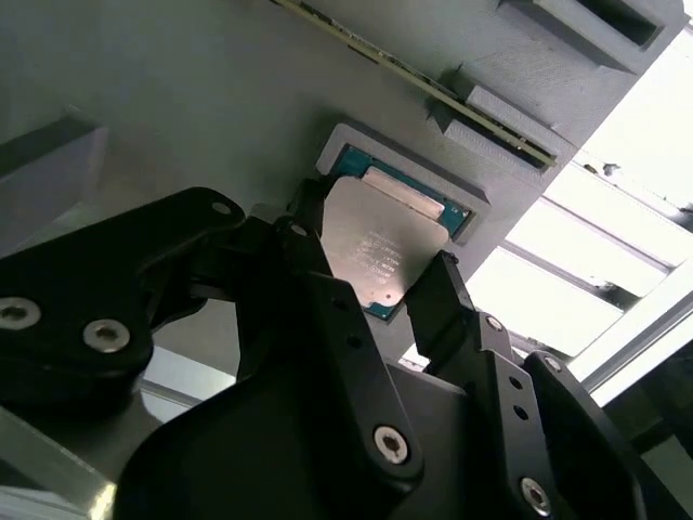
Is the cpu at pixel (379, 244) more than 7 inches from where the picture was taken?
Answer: No.
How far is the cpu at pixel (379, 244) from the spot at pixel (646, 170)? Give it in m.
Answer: 0.100 metres or so.
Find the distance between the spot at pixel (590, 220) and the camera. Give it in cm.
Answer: Around 16.2 centimetres.
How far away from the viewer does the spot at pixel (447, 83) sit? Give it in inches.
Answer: About 5.1 inches from the camera.
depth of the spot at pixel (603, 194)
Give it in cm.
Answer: 15.6 centimetres.
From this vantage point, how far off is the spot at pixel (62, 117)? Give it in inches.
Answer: Close to 5.6 inches.
